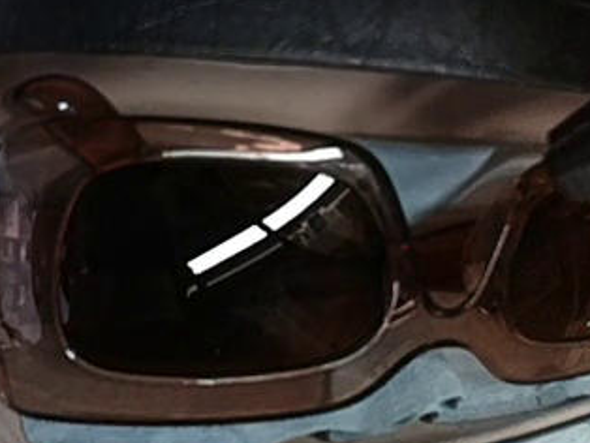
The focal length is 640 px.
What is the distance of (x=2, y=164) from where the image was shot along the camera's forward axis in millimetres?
82

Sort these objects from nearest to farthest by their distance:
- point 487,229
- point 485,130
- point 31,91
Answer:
point 31,91 < point 485,130 < point 487,229

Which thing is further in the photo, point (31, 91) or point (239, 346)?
point (239, 346)

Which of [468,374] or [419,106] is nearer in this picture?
[419,106]

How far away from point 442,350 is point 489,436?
1.8 centimetres

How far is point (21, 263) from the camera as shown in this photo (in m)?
0.08

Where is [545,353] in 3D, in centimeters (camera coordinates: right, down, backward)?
(4.8, 2.6, -11.5)

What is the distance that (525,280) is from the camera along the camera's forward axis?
11.1 cm

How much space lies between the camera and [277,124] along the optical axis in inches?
3.36

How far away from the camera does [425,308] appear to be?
0.10 meters

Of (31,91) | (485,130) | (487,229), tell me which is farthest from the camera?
(487,229)

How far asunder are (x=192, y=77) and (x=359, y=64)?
17 mm

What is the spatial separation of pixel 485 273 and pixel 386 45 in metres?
0.06

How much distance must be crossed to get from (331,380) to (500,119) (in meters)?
0.05

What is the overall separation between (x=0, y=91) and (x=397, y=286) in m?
0.07

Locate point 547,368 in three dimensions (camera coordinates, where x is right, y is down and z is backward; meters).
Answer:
(0.049, 0.029, -0.115)

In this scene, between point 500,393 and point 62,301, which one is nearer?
point 62,301

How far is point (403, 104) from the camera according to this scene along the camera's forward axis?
2.90 inches

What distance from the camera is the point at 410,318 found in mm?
103

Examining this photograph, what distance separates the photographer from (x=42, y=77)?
0.200 ft

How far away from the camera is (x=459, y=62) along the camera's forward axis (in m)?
0.06

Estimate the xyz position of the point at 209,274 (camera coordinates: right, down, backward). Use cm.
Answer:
(-1.2, 0.8, -8.9)
